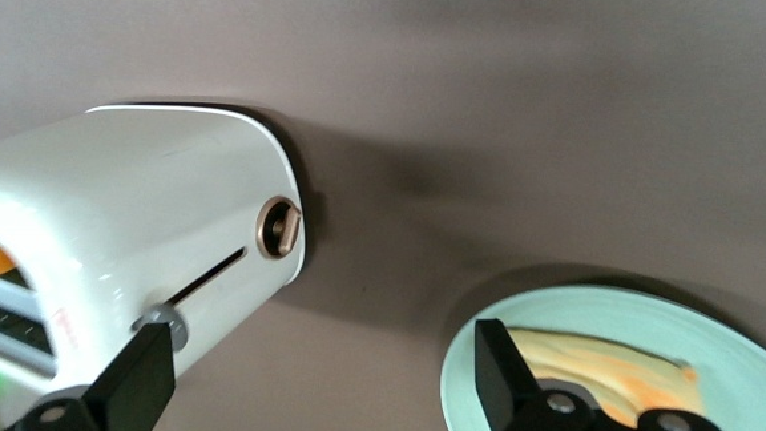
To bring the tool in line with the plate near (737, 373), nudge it right.
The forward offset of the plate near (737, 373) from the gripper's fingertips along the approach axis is 89 mm.
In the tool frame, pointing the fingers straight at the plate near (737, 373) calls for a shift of 196 mm to the right and 73 mm down.
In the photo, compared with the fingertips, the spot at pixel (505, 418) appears lower.
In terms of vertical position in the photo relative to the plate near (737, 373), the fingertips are further up.
